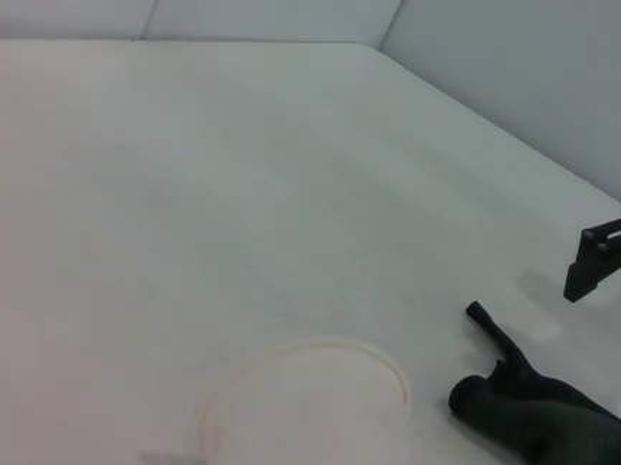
Between the surface at (x=615, y=48) and the surface at (x=369, y=121), the one lying at greater depth is the surface at (x=615, y=48).
The surface at (x=588, y=202) has a depth from the camera of 81.8 centimetres.
Straight-line distance, the surface at (x=398, y=206) to the surface at (x=613, y=347): 16.7 centimetres.
The range from the camera to the surface at (x=613, y=347) is 56.0 centimetres.
